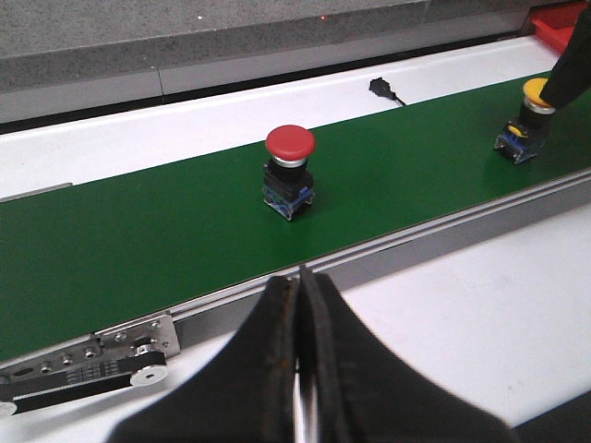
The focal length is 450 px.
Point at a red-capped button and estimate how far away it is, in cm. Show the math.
Position in the image: (290, 142)
Edges: (266, 143), (315, 143)
Span in pixels = 315 − 266 = 49 px
Actual span ≈ 3.5 cm
Depth = focal length × actual span ÷ span in pixels = 450 × 3.5 ÷ 49 = 32.1 cm
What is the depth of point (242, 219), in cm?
38.5
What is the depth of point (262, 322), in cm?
9.2
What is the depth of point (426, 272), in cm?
43.6
